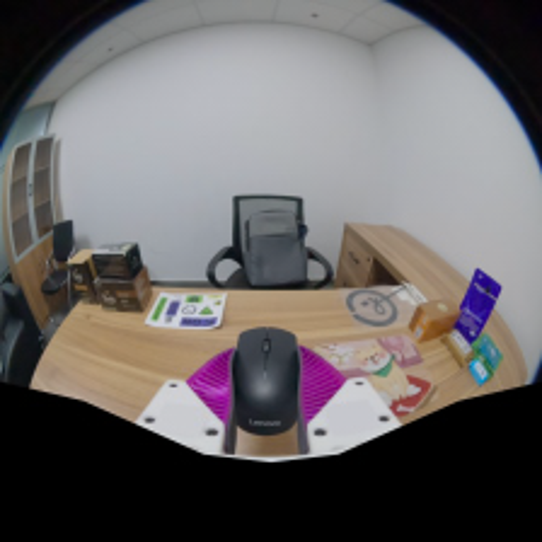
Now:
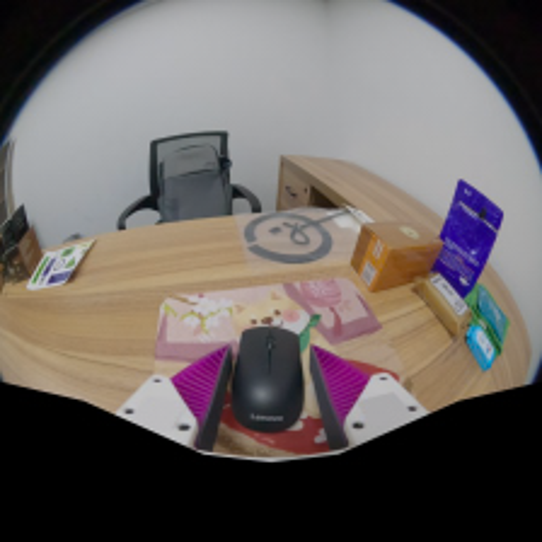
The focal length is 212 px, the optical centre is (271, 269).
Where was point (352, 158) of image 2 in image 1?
[401, 224]
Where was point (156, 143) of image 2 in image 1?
[238, 199]
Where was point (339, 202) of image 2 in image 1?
[398, 277]
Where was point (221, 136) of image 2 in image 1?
[297, 201]
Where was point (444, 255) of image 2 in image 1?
[461, 318]
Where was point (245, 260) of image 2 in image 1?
[352, 323]
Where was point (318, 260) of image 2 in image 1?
[391, 324]
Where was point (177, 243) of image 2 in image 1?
[306, 308]
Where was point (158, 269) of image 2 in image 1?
[301, 327]
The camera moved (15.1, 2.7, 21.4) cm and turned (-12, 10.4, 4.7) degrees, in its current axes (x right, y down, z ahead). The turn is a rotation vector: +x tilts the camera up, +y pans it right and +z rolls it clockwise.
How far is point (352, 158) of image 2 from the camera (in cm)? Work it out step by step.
Match in image 1: (401, 224)
Lens distortion: too large to triangulate
Depth by eye: about 117.0 cm
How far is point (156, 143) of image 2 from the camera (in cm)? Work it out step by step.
Match in image 1: (238, 199)
Lens distortion: too large to triangulate
Depth by eye: about 81.5 cm
